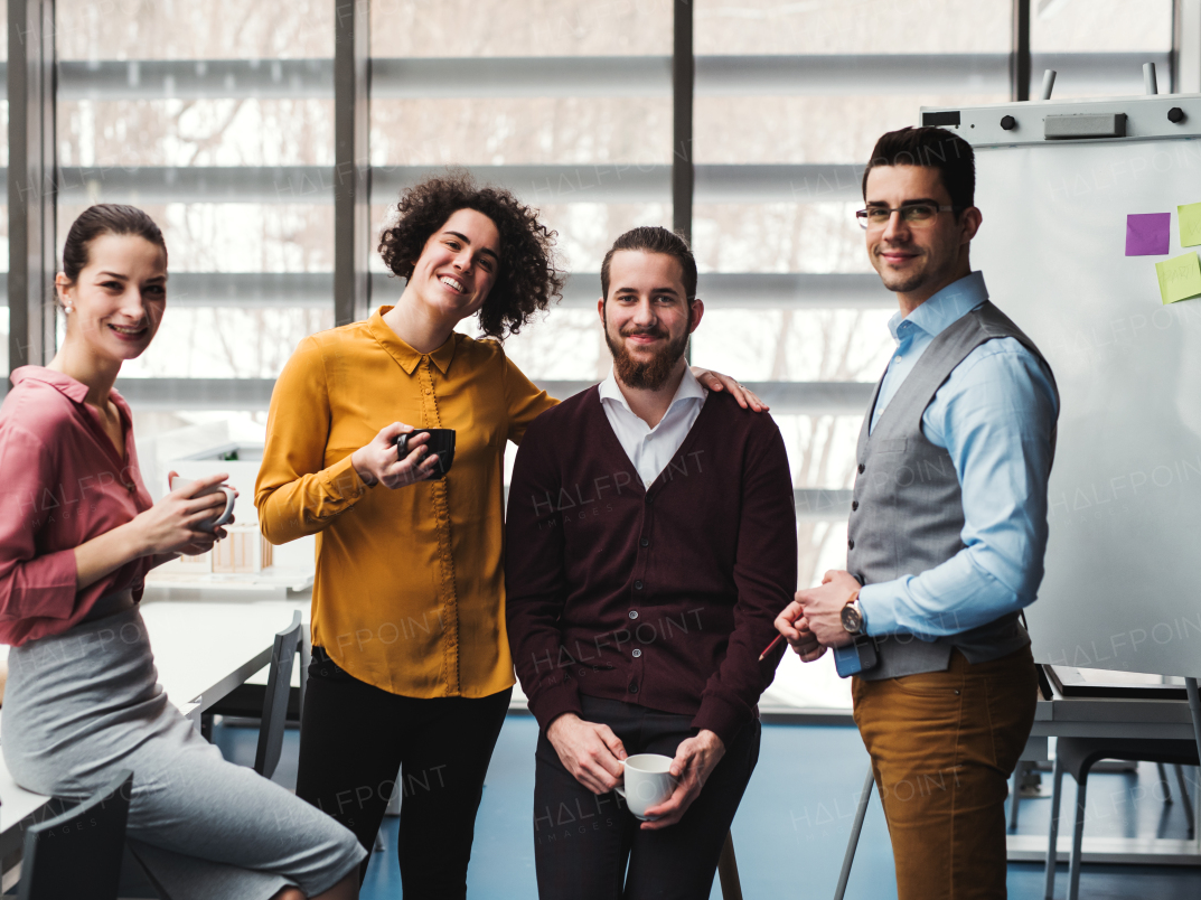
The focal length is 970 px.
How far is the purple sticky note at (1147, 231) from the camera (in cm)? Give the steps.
Opposite edges: (1126, 234), (1169, 234)
Actual span ≈ 10.0 cm
Apparent span = 1169 − 1126 = 43 px
Distance = focal length × actual span / apparent span = 970 × 10.0 / 43 = 225.6 cm
